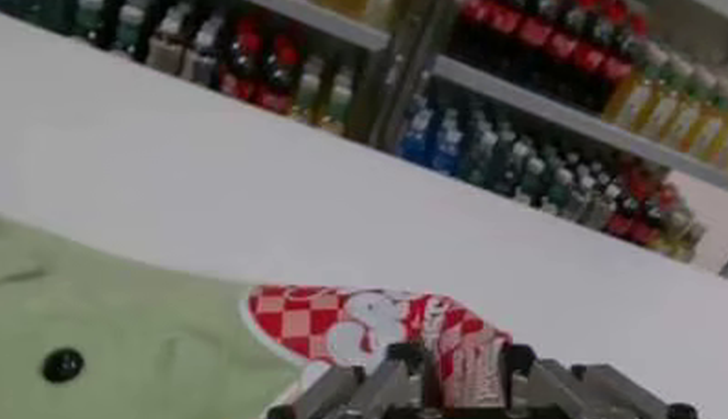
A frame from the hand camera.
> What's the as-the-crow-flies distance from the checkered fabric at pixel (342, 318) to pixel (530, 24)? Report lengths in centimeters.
Straight line: 106.1cm.
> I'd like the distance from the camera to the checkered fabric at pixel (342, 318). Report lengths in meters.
About 0.359m from the camera.
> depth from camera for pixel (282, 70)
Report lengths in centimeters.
About 125.7cm from the camera.
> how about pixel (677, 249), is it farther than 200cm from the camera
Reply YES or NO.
NO
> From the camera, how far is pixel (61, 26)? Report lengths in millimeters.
Roughly 1213mm.
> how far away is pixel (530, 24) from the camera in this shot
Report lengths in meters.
Looks like 1.247m.
